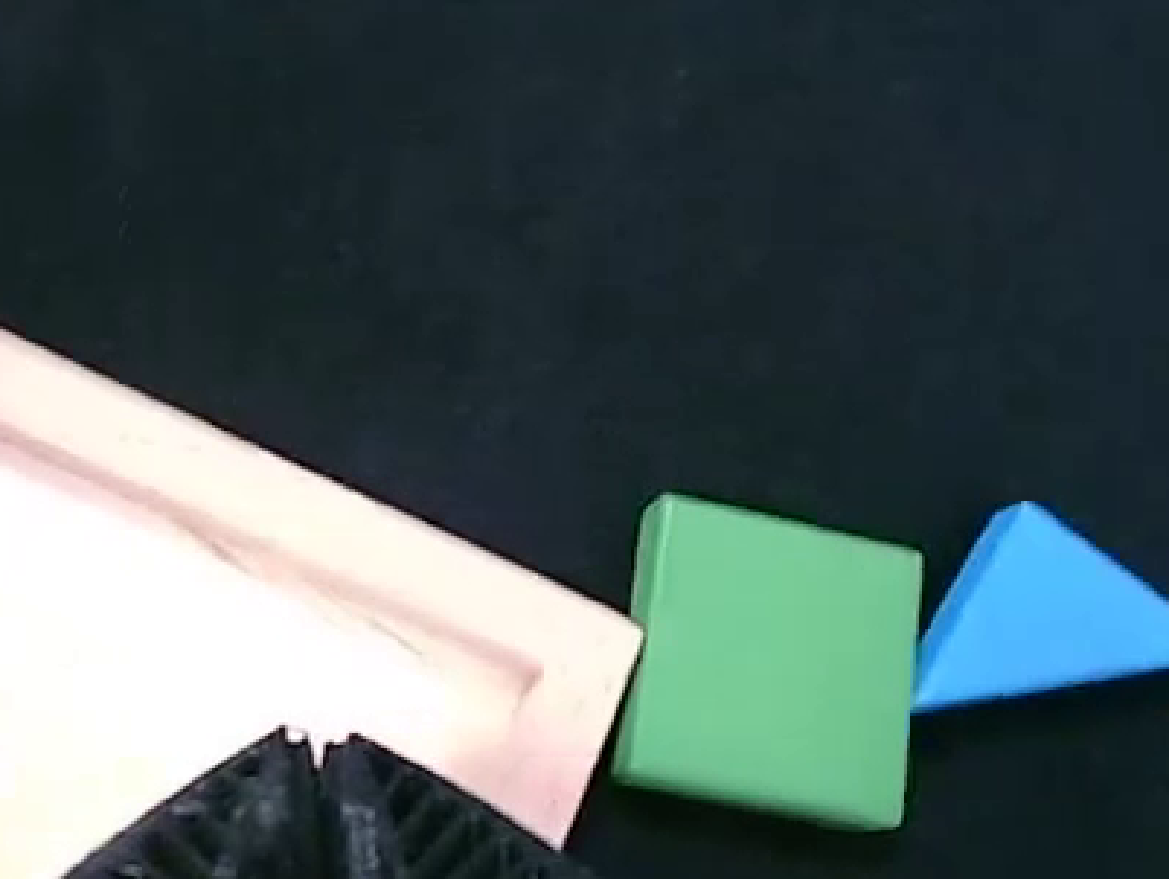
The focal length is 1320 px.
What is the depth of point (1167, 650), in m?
0.174
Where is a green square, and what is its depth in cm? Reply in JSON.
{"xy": [772, 659], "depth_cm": 16.2}
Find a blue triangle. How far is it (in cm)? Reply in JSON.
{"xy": [1039, 618], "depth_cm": 17.1}
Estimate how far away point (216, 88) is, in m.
0.175
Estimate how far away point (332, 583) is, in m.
0.158
